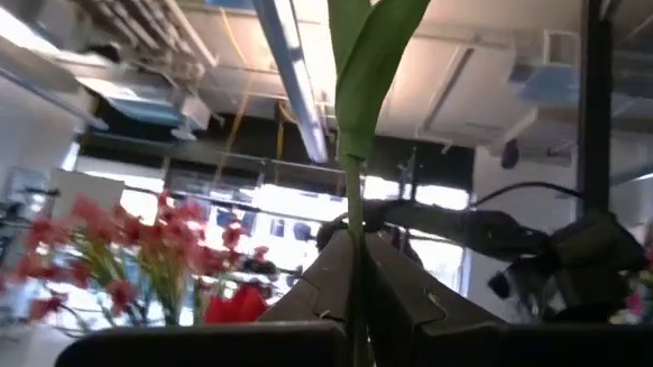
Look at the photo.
**What's the camera depth reading for the stem @ column 357, row 264?**
About 0.1 m.

**Would you say point column 136, row 0 lies more than 4 m from where the camera is?**
No.

**Which of the two, point column 609, row 7 or point column 309, row 163, is further from the camera?**
Point column 309, row 163.

